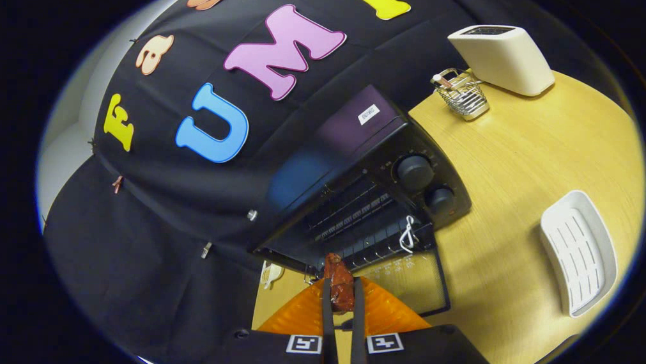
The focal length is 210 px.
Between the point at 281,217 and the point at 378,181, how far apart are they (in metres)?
0.145

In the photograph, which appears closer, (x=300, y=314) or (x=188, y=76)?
(x=300, y=314)

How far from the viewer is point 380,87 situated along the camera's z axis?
0.612 metres

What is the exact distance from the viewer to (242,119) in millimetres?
704

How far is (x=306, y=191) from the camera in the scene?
254mm

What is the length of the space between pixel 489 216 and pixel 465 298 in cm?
13.7

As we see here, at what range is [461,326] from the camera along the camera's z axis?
0.154 m

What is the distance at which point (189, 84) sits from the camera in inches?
23.77

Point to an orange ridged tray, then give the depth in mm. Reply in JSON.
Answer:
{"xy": [385, 315], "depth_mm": 80}

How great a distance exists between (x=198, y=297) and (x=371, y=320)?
1.103m

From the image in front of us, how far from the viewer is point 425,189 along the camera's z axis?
21.9 cm

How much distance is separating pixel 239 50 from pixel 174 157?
57.5 cm

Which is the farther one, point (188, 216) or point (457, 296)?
point (188, 216)

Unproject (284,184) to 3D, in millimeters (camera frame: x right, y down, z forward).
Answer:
(-67, 5, 357)

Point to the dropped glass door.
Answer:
[417,276]

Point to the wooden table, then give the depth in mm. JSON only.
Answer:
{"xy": [512, 168], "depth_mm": 219}

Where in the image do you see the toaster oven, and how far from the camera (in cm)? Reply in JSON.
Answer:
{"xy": [372, 174], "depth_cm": 20.7}

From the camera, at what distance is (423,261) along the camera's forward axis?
0.894 feet

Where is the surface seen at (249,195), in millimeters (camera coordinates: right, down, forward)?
(-321, 66, 873)

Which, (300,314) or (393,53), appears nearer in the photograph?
(300,314)

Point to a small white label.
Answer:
(368, 114)

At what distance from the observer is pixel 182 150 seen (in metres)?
0.752
